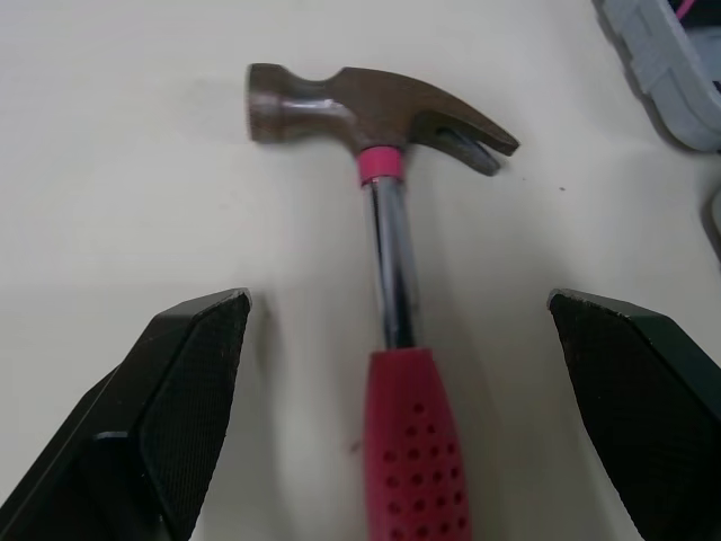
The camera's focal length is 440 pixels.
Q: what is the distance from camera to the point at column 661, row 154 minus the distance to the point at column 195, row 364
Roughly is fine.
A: Around 69 mm deeper.
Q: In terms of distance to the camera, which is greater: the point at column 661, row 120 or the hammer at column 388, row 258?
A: The point at column 661, row 120 sits farther back.
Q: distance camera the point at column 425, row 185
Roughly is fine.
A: About 123 mm from the camera.
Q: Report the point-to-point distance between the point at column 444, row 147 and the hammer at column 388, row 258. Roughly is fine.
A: Around 40 mm.
